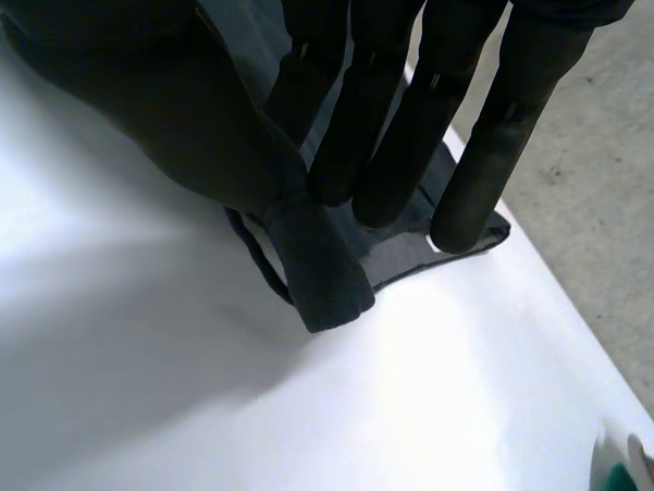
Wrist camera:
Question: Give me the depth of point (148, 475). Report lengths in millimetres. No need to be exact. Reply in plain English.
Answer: It's about 143 mm away.

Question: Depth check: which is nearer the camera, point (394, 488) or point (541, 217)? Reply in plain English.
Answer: Point (394, 488) is closer to the camera.

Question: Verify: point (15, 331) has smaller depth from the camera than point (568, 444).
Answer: yes

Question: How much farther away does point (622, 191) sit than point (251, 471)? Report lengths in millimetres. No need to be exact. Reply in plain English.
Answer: I'd say 359 mm.

